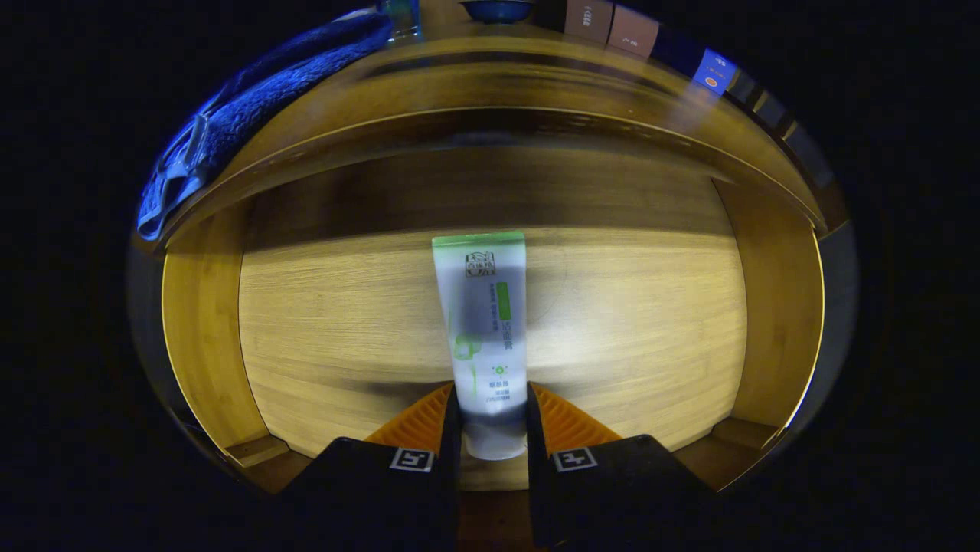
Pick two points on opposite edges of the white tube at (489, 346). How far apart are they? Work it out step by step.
Physical span ≈ 3.6 cm
Edge pixels: (449, 350), (525, 344)
Apparent span = sqrt((525 - 449)^2 + (350 - 344)^2) = 76 px
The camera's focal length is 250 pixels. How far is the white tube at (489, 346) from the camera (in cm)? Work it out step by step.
Distance = focal length * physical span / apparent span = 250 * 3.6 / 76 = 11.8 cm
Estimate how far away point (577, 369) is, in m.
0.156
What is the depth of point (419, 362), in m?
0.157
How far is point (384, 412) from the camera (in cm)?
15.4
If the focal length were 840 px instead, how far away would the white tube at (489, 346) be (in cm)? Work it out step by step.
Distance = focal length * physical span / apparent span = 840 * 3.6 / 76 = 39.8 cm
